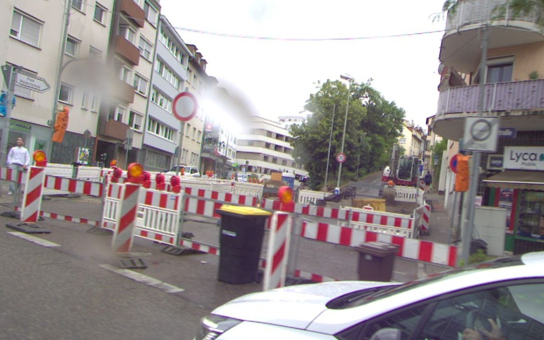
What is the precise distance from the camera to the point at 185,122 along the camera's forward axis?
32.2ft

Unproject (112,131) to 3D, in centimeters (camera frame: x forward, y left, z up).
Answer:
(3606, 1133, 260)

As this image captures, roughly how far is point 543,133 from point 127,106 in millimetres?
31896

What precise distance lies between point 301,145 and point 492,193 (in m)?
25.9

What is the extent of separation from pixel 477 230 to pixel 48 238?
32.7 ft

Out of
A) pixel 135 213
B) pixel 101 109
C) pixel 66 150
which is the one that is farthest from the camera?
pixel 101 109

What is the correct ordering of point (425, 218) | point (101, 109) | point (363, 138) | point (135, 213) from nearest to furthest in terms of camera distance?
point (135, 213) < point (425, 218) < point (101, 109) < point (363, 138)

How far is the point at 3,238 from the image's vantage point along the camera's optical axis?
8.58 meters

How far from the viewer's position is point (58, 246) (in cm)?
822

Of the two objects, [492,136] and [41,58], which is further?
[41,58]

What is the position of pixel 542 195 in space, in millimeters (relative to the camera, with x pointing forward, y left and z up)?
(13493, -8344, -751)

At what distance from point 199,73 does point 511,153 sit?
50.0 meters

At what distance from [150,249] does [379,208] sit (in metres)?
15.7

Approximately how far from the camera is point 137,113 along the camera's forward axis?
4042 cm

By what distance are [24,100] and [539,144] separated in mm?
27371

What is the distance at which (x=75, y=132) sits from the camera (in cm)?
3332

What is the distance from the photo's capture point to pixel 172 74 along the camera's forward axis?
4946 centimetres

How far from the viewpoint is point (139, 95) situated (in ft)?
133

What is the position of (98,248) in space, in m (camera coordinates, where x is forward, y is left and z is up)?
(8.29, 2.87, -1.28)

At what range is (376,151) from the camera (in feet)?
176

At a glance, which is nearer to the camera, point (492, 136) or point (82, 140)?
point (492, 136)

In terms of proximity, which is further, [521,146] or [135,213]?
[521,146]

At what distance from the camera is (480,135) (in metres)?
7.75
